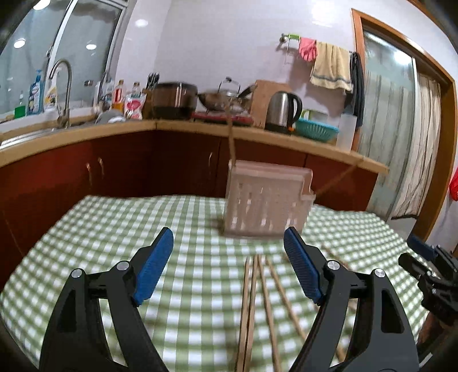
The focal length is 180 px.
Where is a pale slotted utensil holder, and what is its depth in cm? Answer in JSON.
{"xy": [263, 200], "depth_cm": 31.8}
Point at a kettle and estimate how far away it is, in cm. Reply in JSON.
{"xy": [283, 112], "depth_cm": 81.3}
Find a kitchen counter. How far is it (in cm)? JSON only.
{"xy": [200, 126], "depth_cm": 73.8}
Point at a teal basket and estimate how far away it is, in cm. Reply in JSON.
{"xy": [316, 130], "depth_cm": 86.0}
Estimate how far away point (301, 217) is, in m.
0.350
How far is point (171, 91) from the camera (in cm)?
84.9
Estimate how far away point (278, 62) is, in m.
1.012
